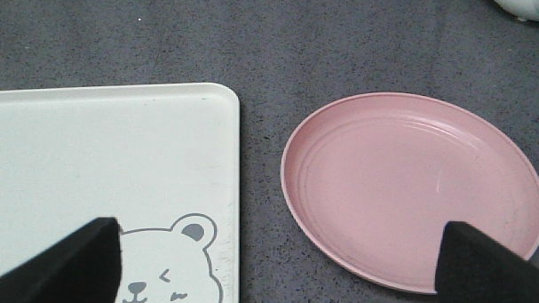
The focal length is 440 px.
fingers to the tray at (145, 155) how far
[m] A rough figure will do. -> 0.30
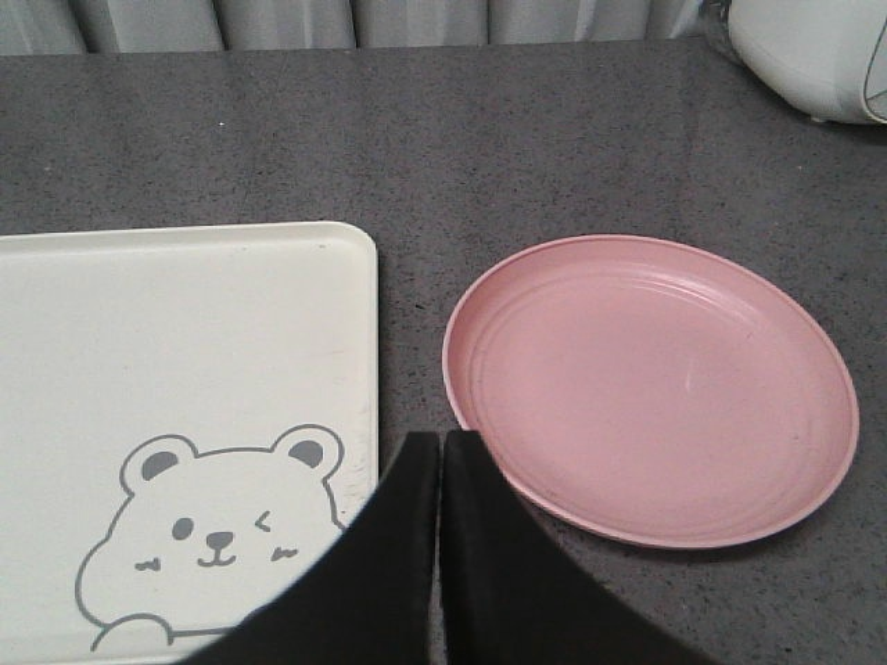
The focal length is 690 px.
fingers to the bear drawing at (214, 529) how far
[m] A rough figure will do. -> 0.22
